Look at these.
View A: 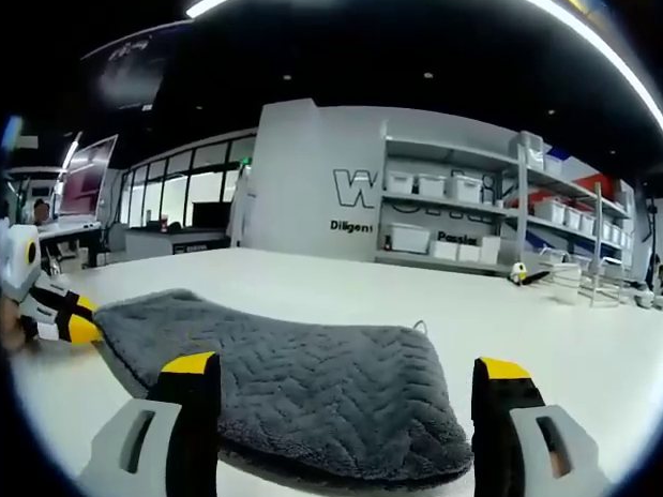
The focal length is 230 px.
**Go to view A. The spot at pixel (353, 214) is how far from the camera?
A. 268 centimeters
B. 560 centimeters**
A

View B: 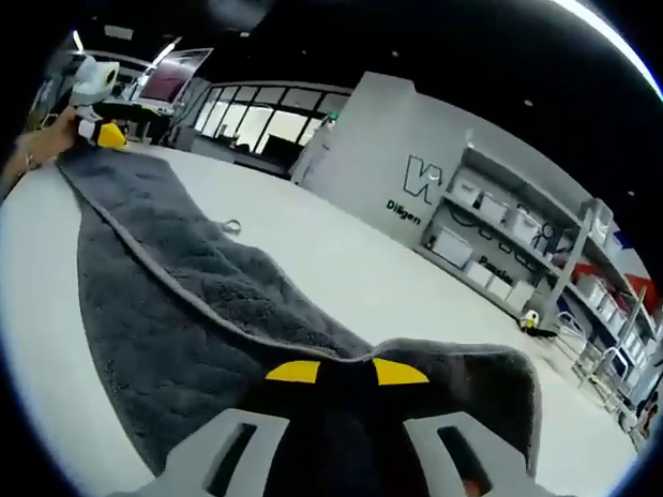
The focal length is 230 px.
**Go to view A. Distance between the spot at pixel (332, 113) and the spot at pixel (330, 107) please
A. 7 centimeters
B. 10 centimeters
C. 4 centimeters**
B

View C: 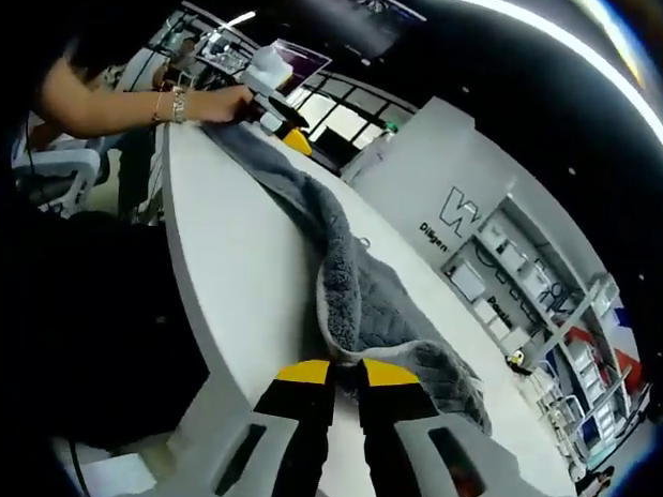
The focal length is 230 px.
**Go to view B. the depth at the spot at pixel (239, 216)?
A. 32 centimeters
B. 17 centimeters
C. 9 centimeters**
A

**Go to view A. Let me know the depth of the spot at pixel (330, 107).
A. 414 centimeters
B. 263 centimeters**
B

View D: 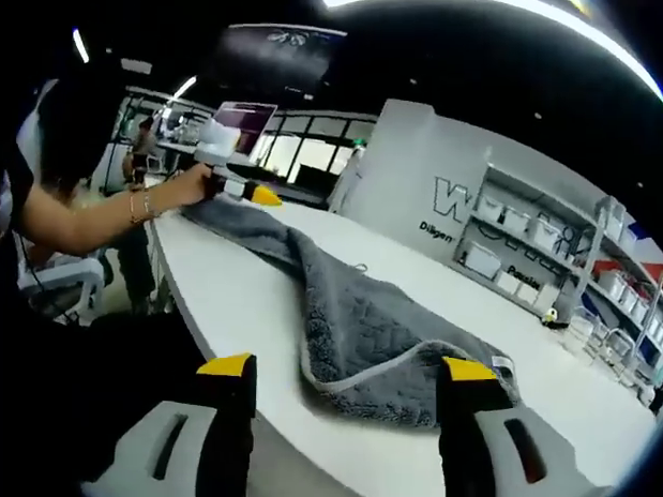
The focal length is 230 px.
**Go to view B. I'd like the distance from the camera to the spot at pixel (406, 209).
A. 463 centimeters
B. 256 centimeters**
B

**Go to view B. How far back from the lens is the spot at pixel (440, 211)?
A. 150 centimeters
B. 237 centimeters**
B

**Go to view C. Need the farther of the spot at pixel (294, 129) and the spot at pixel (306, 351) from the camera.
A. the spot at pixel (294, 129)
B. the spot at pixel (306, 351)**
A

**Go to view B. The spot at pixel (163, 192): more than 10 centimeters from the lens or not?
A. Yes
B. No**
A

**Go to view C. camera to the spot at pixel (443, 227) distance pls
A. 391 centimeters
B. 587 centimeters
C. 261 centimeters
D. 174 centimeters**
C

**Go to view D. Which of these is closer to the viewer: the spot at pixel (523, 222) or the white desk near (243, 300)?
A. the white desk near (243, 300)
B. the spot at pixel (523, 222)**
A

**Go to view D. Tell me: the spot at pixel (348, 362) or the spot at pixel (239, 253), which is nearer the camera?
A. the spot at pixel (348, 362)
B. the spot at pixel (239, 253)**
A

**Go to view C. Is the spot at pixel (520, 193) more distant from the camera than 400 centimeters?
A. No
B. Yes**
A

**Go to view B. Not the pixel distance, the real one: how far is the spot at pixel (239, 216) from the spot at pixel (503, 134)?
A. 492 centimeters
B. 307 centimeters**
B

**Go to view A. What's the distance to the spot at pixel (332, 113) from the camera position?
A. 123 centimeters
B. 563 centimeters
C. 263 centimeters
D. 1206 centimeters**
C

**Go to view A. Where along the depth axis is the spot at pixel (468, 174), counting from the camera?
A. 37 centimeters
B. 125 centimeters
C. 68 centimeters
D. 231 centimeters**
D

